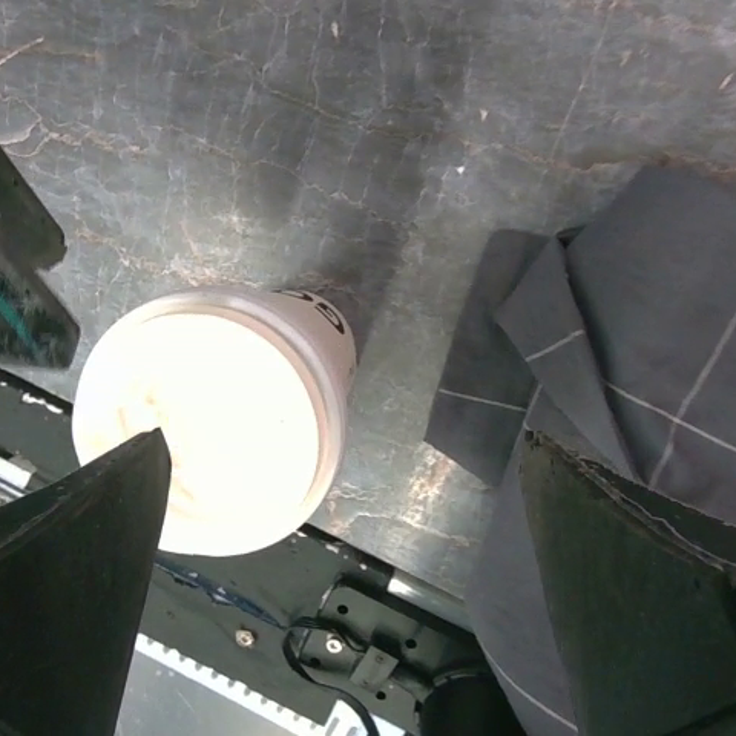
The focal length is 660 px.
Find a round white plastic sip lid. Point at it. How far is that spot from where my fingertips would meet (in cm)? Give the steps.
Where the fingertips would meet: pixel (342, 445), depth ~ 15.0 cm
Round white plastic sip lid: pixel (197, 371), depth ~ 20.4 cm
Ahead = object depth - fingertip depth = 20.4 - 15.0 = 5.4 cm
Right of the fingertips ~ -4.5 cm
Down from the fingertips ~ -1.6 cm
Distance = sqrt(ahead**2 + right**2 + down**2) = sqrt(5.4**2 + (-4.5)**2 + (-1.6)**2) = 7.2 cm
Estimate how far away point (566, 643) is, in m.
0.118
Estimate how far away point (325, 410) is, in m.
0.203
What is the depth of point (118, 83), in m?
0.307
